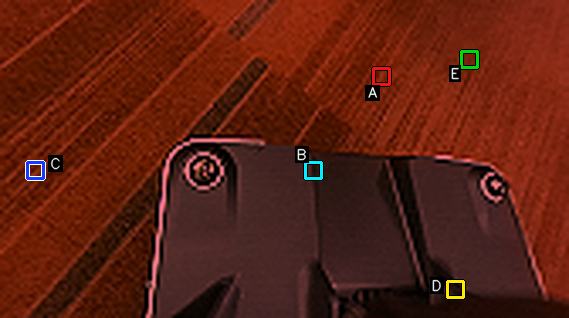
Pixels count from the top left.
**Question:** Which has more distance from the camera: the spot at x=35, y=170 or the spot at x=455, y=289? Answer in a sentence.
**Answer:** Of the spot at x=455, y=289 and the spot at x=35, y=170, the one sitting further away is the spot at x=35, y=170.

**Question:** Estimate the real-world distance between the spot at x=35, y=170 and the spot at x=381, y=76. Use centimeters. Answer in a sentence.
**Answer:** In the real scene, the spot at x=35, y=170 and the spot at x=381, y=76 are separated by 94.6 centimeters, point to point.

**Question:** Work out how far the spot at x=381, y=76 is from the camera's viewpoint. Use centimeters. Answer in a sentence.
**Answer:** By my estimate, the spot at x=381, y=76 is 98.6 centimeters from the camera.

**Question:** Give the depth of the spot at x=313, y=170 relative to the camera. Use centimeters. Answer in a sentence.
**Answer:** From the lens, the spot at x=313, y=170 is about 54.2 centimeters away.

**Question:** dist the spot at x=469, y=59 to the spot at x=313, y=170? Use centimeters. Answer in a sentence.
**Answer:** The estimated distance from the spot at x=313, y=170 to the spot at x=469, y=59 is 92.3 centimeters.

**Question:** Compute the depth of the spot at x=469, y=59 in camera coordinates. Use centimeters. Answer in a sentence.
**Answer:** The camera is separated from the spot at x=469, y=59 by 111.2 centimeters.

